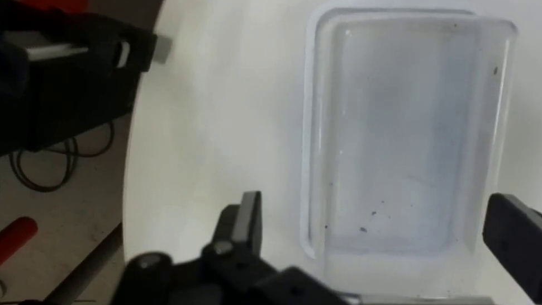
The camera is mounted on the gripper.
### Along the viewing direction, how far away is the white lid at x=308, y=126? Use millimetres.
I'd say 269 millimetres.

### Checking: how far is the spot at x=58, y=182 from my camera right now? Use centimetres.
About 116.6 centimetres from the camera.

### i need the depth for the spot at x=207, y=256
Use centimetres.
It's about 11.5 centimetres away.

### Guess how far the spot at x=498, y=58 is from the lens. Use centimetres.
Looks like 24.8 centimetres.

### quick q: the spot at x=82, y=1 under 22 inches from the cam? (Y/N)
Y

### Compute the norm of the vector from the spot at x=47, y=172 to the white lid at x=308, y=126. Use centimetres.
109.5 centimetres

